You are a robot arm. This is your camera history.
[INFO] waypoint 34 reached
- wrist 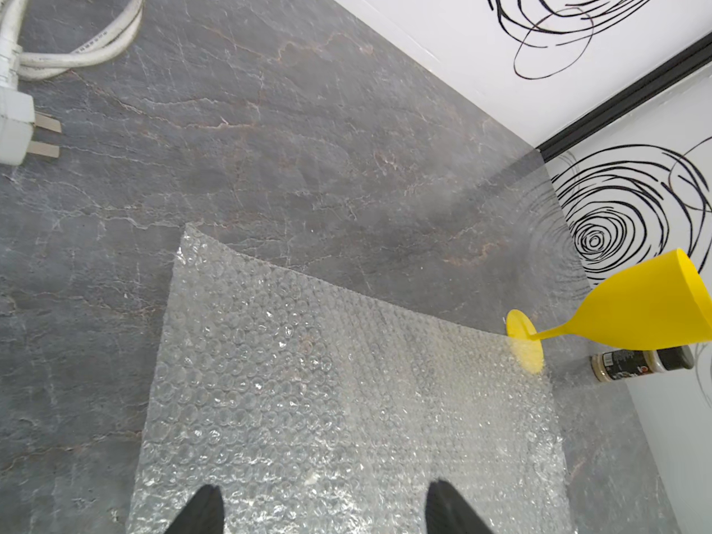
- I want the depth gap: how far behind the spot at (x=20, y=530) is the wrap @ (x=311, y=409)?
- 11.1 cm.
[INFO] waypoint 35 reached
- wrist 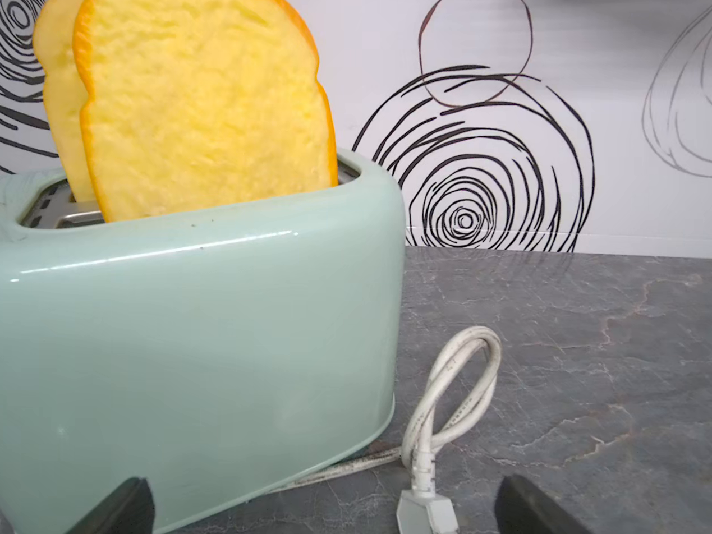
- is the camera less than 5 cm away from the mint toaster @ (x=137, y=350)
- No.
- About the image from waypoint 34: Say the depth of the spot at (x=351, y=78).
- 43.4 cm.
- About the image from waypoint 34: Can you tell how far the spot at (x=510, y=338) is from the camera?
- 46.5 cm.
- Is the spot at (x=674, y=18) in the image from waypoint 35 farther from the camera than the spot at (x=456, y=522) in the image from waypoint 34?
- Yes.
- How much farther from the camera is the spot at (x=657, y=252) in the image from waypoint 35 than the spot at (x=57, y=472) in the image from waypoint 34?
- 36.1 cm.
